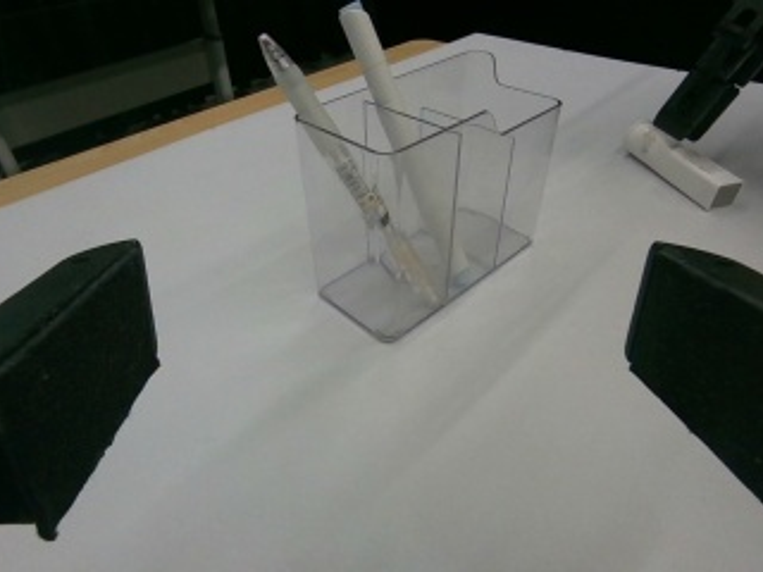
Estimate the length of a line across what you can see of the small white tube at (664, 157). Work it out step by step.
Real size ≈ 8.9 cm
Endpoints: (627, 134), (734, 201)
Apparent size = √((734 - 627)² + (201 - 134)²) = 126 px
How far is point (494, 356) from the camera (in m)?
0.244
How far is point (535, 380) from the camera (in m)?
0.232
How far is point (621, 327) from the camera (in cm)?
25.4
